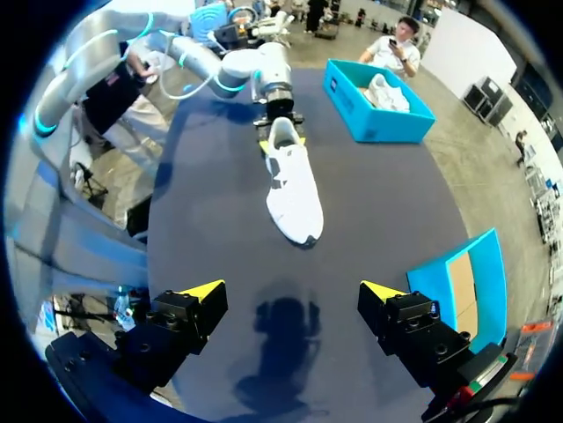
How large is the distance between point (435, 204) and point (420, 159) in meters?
0.181

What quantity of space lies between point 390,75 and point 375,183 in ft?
1.856

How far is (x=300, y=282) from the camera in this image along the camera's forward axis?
0.375 m

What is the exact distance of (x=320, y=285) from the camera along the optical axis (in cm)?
37.3

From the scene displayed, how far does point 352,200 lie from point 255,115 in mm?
429

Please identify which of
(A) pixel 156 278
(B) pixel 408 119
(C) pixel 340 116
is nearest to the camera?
(A) pixel 156 278

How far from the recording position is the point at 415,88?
2264mm

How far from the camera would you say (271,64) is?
0.387m

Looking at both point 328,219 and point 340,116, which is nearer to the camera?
point 328,219

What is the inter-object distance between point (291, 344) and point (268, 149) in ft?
1.467

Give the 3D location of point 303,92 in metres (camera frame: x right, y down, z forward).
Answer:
(0.037, -0.495, 0.624)

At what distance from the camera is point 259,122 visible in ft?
1.424

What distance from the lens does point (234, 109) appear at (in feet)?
1.873

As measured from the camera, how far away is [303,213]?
0.359m

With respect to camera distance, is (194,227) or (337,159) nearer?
(194,227)

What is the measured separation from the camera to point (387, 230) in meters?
0.424

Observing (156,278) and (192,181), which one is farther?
(192,181)

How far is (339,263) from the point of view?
392mm

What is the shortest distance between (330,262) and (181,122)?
0.709 m

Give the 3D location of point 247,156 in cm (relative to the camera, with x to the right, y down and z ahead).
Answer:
(-12.9, -16.8, 48.8)

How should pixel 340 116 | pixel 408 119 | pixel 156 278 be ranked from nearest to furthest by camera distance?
pixel 156 278 < pixel 408 119 < pixel 340 116

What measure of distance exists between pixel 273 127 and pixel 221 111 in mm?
334

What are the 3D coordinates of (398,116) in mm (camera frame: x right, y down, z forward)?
(311, -295, 426)
